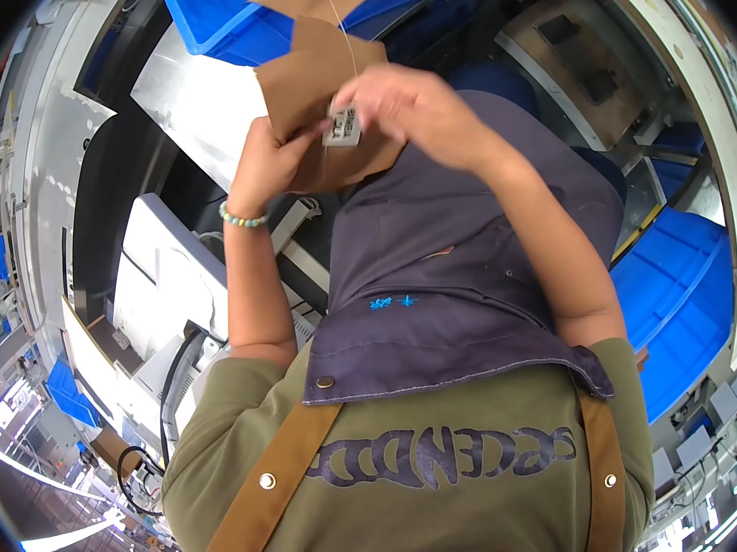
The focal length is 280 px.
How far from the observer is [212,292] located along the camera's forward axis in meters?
0.46

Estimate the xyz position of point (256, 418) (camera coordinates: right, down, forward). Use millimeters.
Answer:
(-80, 100, 172)

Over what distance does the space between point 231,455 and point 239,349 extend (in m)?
0.19

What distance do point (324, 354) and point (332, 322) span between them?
0.04 meters

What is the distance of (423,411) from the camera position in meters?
0.17

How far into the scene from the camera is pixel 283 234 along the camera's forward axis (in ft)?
3.23

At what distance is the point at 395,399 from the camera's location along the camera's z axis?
0.17 metres

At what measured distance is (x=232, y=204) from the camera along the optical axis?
25.1cm

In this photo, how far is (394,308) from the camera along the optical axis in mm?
217

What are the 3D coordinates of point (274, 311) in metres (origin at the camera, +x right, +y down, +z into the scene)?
(-0.115, 0.042, 0.330)

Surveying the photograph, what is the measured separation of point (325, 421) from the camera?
159mm

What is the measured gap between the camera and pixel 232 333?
1.059ft

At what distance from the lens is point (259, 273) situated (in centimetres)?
29.7

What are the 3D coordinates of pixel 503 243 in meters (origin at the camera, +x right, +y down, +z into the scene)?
(0.170, -0.043, 0.330)

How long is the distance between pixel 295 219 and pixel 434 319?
2.797 feet
